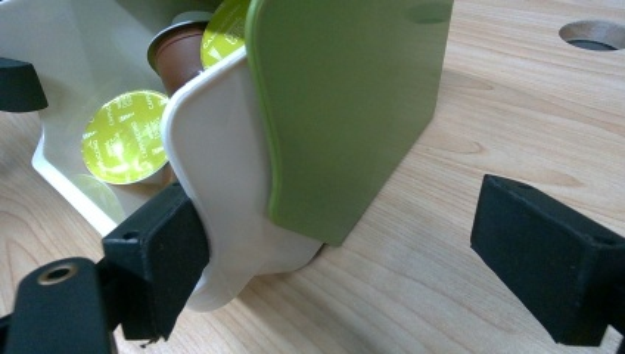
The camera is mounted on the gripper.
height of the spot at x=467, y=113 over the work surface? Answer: It's 0.0 cm up.
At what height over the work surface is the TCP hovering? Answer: I'd estimate 6.1 cm.
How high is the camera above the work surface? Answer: The camera is at 15.1 cm.
